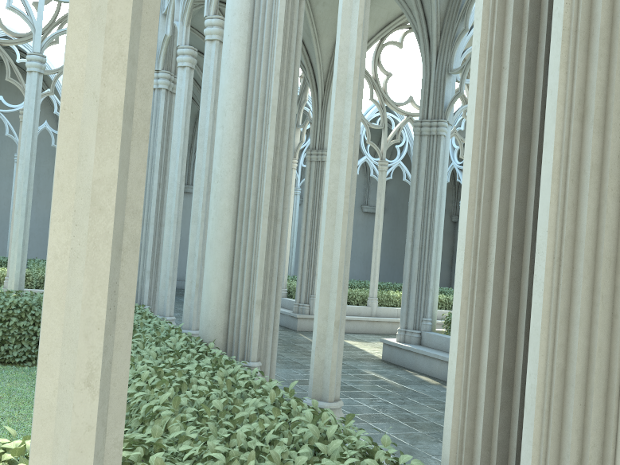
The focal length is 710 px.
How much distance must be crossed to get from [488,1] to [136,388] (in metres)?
2.66

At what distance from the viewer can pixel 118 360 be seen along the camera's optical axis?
64.0 inches

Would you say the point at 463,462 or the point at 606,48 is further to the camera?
the point at 463,462

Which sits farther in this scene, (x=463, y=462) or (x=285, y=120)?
(x=285, y=120)

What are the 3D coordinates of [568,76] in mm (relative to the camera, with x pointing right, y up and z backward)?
(785, 472, -2151)

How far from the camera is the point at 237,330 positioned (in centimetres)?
556

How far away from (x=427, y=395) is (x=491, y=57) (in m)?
7.11

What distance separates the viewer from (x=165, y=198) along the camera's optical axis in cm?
1001

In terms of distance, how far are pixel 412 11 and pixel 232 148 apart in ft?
24.9

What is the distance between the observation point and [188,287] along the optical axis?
7288 mm

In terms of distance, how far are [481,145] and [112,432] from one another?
1.60m

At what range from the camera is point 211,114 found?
24.0ft

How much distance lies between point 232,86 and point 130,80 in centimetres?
415

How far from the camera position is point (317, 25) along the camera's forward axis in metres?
15.3

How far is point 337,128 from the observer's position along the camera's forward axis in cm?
427

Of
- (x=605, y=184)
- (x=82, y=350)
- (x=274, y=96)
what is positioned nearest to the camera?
(x=82, y=350)

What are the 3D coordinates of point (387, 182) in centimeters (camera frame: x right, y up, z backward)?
(342, 220, -3131)

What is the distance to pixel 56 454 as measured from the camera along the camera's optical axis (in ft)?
5.08

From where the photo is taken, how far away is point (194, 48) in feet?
28.1

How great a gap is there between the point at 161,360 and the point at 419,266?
7.46 meters

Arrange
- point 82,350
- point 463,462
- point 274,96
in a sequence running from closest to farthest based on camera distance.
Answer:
point 82,350, point 463,462, point 274,96

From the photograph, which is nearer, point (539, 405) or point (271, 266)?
point (539, 405)

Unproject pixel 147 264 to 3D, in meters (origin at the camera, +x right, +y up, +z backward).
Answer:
(-2.24, -0.45, -9.73)
